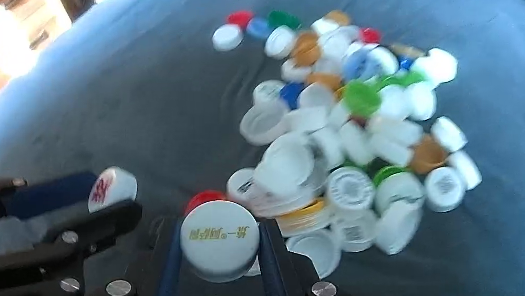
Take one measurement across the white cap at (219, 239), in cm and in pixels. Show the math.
True span ≈ 3.0 cm
Endpoints: (219, 200), (219, 282)
Apparent span = 282 - 200 = 82 px
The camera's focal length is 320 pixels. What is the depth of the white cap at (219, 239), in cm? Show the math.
Depth = focal length * true span / apparent span = 320 * 3.0 / 82 = 11.7 cm
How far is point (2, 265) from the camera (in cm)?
9.4
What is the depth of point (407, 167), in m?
0.201
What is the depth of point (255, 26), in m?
0.350
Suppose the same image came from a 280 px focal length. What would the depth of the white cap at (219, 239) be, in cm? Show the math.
Depth = focal length * true span / apparent span = 280 * 3.0 / 82 = 10.2 cm
